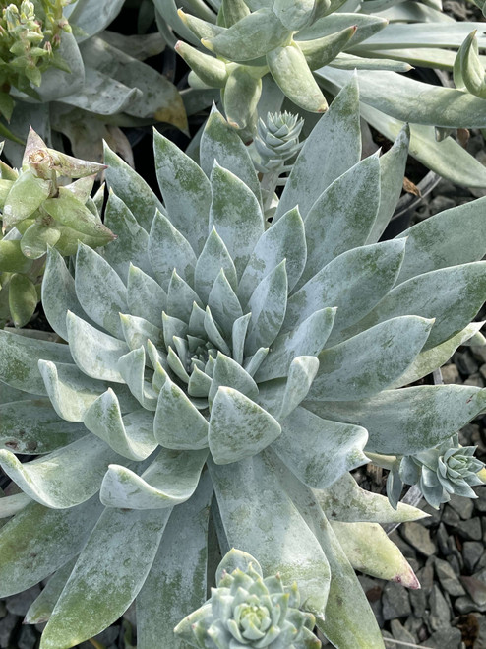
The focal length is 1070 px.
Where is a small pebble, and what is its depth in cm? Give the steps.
Position in the image: (395, 601)
Edges: (392, 581), (397, 616)
Size in the image = √((397 − 392)² + (616 − 581)²) = 35 px
Real size ≈ 2.2 cm
Depth = focal length × real size / size in the image = 1070 × 2.2 / 35 = 67.3 cm
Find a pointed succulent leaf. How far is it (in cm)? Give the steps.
Position in the image: (275, 517)
Edges: (211, 462), (325, 604)
Size in the image = √((325 − 211)² + (604 − 462)²) = 182 px
Real size ≈ 7.7 cm
Depth = focal length × real size / size in the image = 1070 × 7.7 / 182 = 45.3 cm
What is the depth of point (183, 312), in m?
0.482
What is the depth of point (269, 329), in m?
0.465
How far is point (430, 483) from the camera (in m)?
0.465
